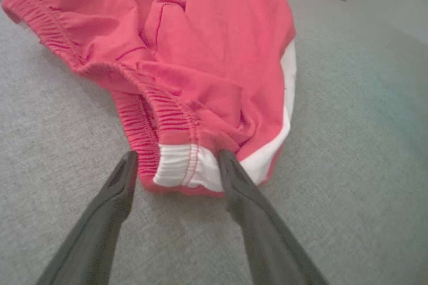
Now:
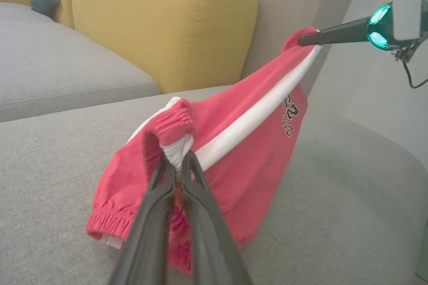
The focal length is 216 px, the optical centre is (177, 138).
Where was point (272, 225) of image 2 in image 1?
[305, 123]
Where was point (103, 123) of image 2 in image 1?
hidden
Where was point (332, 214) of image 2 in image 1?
[379, 119]
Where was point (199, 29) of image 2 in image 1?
out of view
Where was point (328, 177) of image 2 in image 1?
[375, 79]
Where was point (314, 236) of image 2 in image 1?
[357, 140]
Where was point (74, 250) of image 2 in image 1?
[32, 139]
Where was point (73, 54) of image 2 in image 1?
out of view
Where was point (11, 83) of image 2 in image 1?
out of view
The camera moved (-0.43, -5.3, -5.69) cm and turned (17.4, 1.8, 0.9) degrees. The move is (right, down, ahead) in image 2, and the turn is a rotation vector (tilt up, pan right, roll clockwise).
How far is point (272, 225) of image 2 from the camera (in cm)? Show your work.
Match in image 1: (305, 123)
Lens distortion: small
Corrected for the turn = (305, 123) rotated by (-17.4, -1.8, -0.9) degrees = (299, 187)
Shift in y = 187 - 225 = -38 px
Pixels from centre = 187 - 138 = 49 px
Depth = (focal length × move down - pixels from centre × move ahead) / shift = (216 × (-5.3) - 49 × (-5.69)) / (-38) = (-1144.8 - (-278.81)) / (-38) = -865.99 / (-38) = 22.8 cm
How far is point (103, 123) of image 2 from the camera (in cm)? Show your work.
Match in image 1: hidden, so can't triangulate
Depth ≈ 34.1 cm
